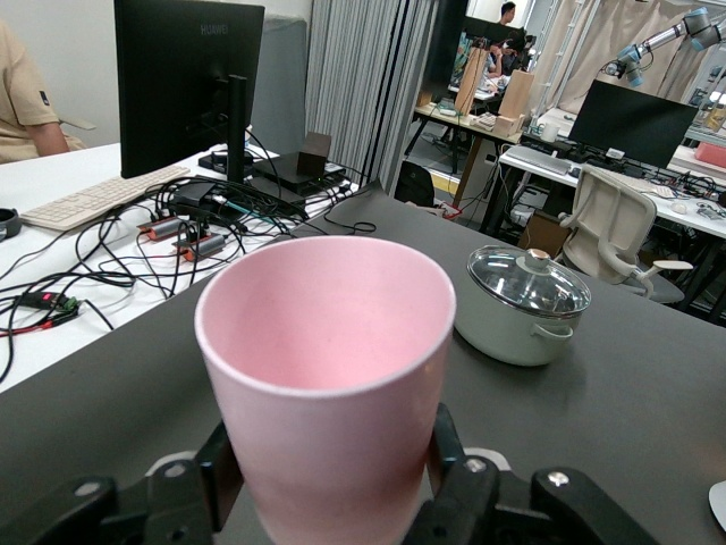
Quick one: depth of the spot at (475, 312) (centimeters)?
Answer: 82.0 centimetres.
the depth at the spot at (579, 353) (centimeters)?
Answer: 91.6 centimetres.
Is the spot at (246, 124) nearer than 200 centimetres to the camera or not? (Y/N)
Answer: Y.
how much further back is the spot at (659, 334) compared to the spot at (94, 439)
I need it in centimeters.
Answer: 50.0 centimetres.
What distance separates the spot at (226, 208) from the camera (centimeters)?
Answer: 104.9 centimetres.
